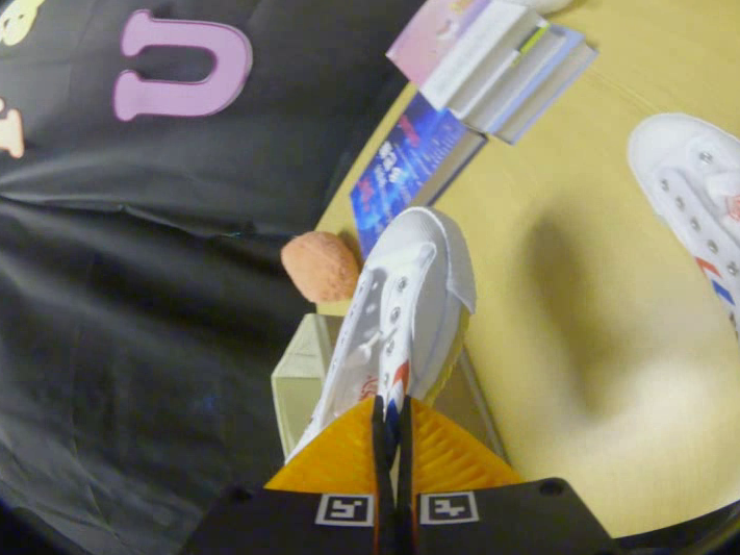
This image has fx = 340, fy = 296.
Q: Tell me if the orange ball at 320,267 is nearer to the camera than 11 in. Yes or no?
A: no
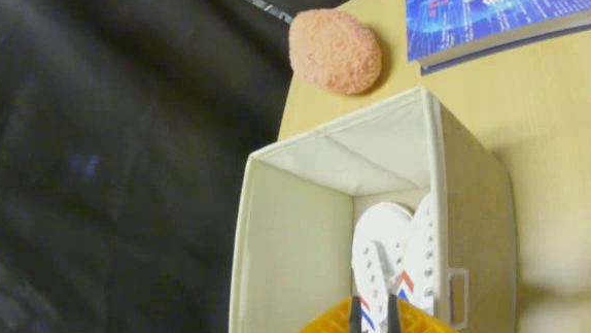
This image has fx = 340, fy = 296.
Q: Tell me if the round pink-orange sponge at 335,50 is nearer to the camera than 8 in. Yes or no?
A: no
